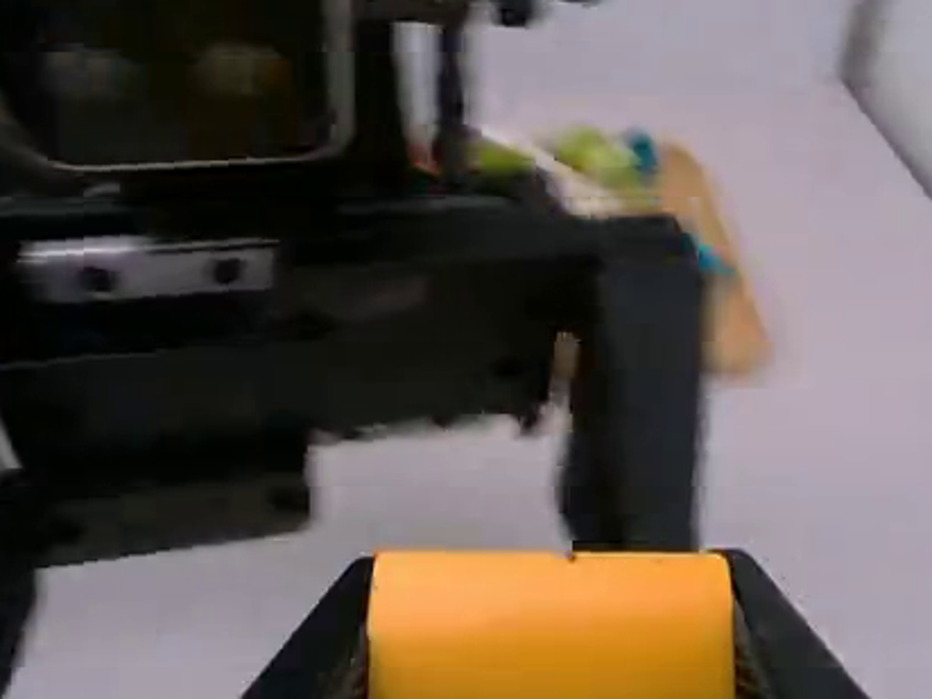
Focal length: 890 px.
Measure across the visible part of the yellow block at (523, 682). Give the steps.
True size ≈ 3.1 cm
Edges: (369, 682), (731, 682)
Size in pixels = 731 − 369 = 362 px
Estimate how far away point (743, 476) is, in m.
0.454
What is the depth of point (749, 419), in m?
0.483
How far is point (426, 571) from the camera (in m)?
0.081
